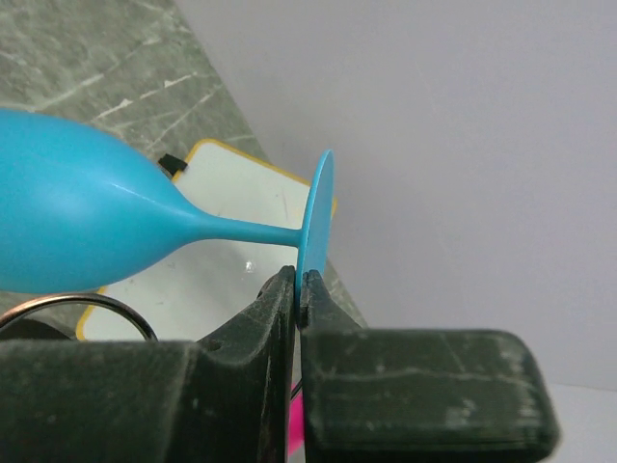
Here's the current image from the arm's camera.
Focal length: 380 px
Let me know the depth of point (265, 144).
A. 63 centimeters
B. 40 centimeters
A.
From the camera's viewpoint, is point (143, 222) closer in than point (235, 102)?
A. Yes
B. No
A.
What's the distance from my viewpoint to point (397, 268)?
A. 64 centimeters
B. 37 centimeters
A.
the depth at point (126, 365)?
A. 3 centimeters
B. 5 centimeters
A.
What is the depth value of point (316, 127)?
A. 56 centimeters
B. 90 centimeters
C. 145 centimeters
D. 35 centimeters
A.
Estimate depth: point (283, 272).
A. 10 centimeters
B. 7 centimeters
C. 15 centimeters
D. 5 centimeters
C.
